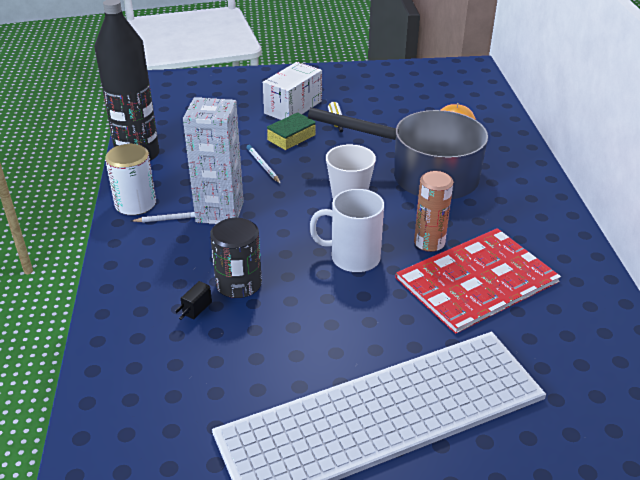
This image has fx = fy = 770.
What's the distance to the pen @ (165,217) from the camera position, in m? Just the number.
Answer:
1.36
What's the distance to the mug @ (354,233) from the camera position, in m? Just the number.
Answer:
1.21
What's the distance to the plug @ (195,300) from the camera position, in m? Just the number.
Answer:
1.15
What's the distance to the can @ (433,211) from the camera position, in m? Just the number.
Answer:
1.24
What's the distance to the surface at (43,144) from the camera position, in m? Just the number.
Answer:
3.01
